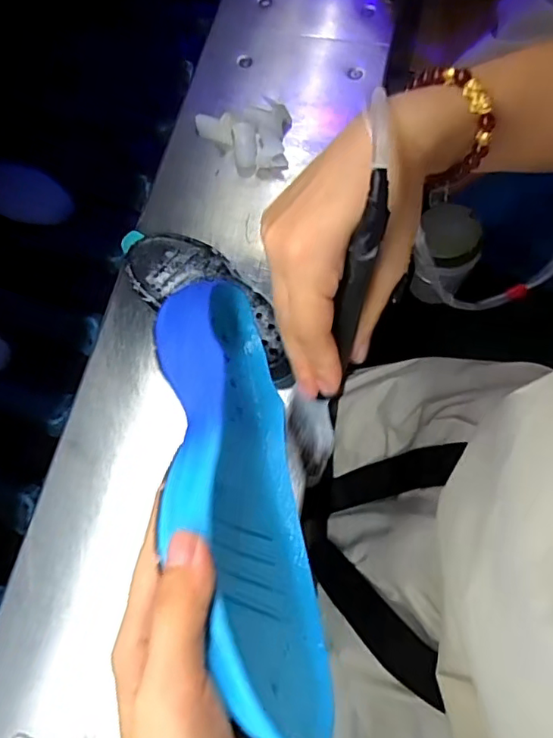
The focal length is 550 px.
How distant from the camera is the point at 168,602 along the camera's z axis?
0.202 metres

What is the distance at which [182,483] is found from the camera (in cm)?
25.0

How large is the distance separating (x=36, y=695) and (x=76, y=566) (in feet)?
0.316

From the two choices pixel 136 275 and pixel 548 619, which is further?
pixel 136 275

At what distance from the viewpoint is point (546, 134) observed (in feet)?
0.960

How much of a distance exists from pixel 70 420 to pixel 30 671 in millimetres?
205

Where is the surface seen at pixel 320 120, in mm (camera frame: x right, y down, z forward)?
(52, -302, 630)

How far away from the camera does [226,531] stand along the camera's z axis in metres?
0.265

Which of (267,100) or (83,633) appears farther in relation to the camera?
(267,100)

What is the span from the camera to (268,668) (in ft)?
0.773

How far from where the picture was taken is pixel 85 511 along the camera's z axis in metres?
0.524

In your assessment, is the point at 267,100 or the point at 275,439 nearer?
the point at 275,439

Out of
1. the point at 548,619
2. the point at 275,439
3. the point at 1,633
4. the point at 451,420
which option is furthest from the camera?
the point at 1,633

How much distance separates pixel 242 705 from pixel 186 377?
14.6cm

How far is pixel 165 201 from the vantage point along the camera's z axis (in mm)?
601

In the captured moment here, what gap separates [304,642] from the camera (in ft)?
0.859

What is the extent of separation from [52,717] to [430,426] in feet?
1.256

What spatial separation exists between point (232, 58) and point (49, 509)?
0.569m

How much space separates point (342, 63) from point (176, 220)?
1.002 ft

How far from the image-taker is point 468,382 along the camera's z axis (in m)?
0.493

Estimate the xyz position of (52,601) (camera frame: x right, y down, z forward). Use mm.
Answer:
(-195, 195, 508)

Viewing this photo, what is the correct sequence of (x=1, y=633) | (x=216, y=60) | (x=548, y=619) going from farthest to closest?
(x=216, y=60)
(x=1, y=633)
(x=548, y=619)

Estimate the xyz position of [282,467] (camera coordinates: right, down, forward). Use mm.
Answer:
(3, 52, 320)
